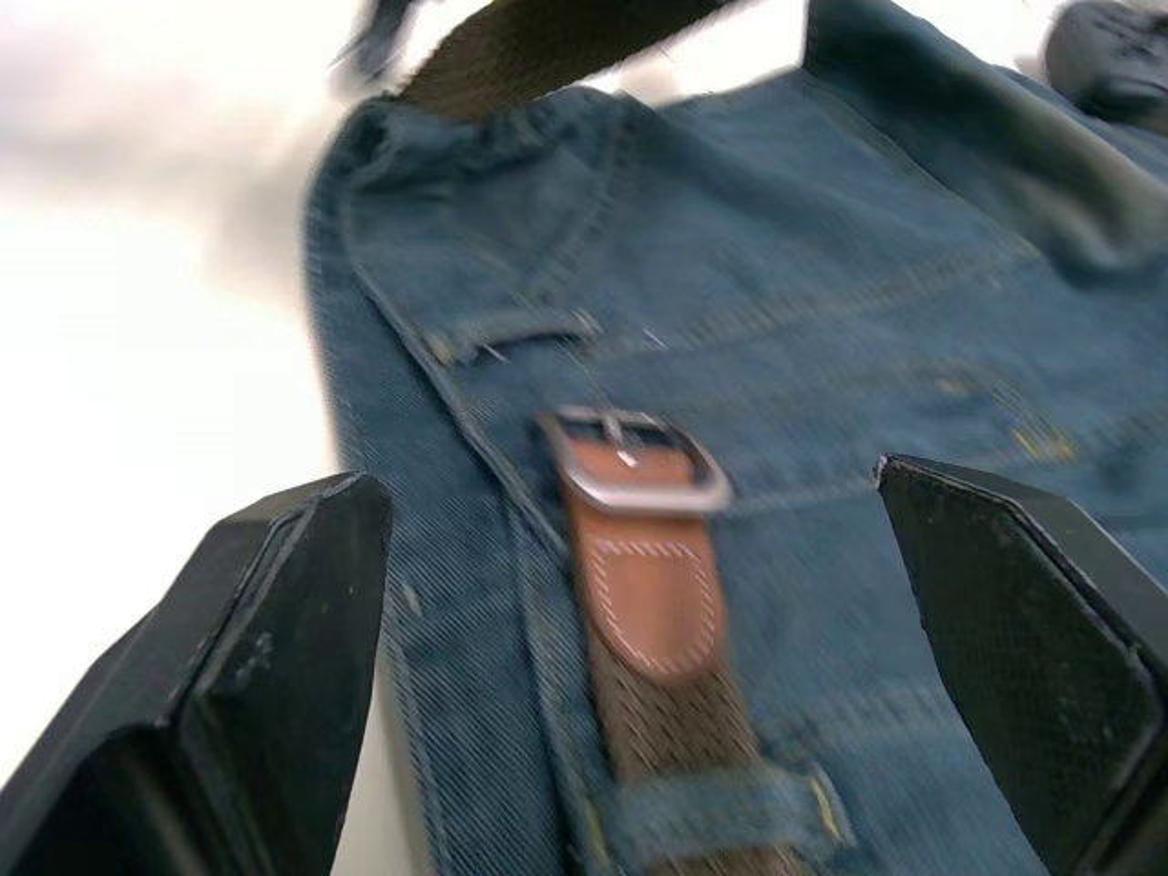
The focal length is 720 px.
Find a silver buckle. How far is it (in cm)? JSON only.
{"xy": [712, 491], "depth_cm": 17.0}
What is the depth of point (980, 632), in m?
0.08
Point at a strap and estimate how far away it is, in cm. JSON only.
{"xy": [670, 703], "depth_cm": 14.3}
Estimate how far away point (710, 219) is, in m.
0.28
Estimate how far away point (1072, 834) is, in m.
0.07
